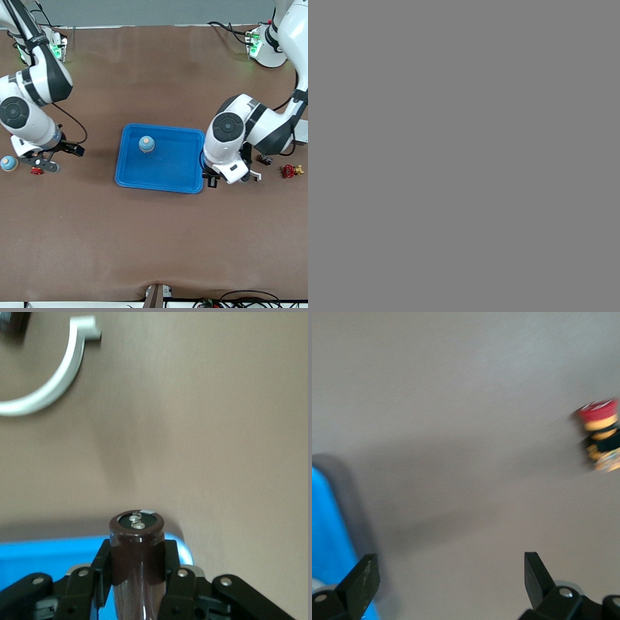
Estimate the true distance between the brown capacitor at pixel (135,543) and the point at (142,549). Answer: Roughly 0.2in
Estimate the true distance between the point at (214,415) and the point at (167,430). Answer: Roughly 2.1in
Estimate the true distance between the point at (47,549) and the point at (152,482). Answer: Roughly 5.1in
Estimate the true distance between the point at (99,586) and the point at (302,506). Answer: Roughly 10.1in
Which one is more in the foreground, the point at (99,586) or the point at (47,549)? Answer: The point at (99,586)
